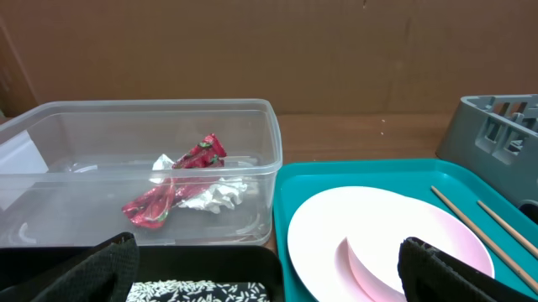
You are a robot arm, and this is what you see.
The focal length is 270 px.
Operator: which way to nudge the arm for the grey dish rack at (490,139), left or right
Robot: right
Operator: distance left right from fingers to the red wrapper at (146,210), in cm?
Robot: left: 11.9 cm
